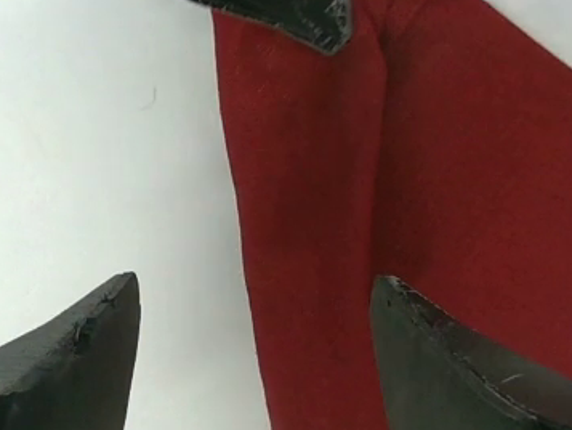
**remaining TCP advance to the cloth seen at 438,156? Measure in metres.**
Looks like 0.11 metres.

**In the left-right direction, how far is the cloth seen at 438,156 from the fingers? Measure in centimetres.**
Estimate: 8 centimetres right.

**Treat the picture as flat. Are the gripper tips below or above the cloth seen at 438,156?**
The gripper tips appear below the cloth seen at 438,156 in the picture.

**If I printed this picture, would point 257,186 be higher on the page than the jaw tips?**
Yes.

